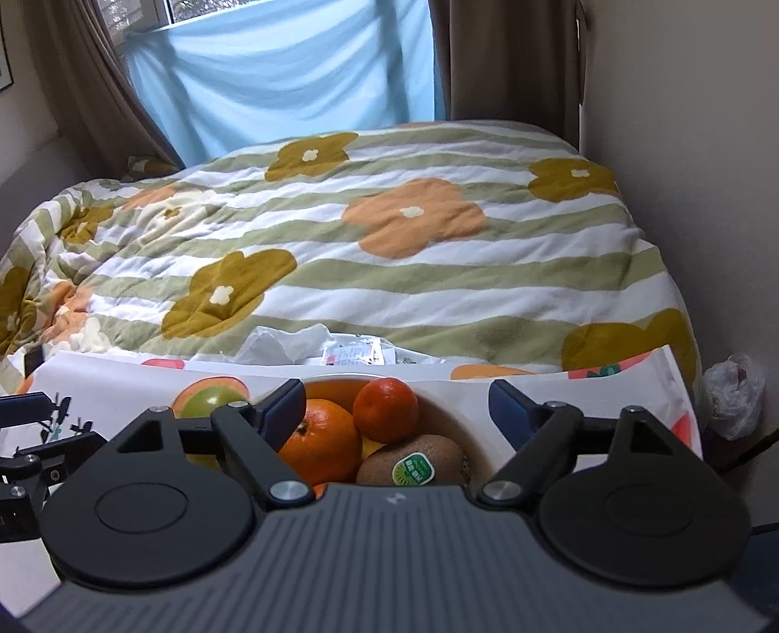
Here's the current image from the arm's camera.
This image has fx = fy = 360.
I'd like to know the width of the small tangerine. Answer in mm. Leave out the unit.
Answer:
39
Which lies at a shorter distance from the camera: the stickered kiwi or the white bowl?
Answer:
stickered kiwi
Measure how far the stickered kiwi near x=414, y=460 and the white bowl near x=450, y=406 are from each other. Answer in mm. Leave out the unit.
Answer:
44
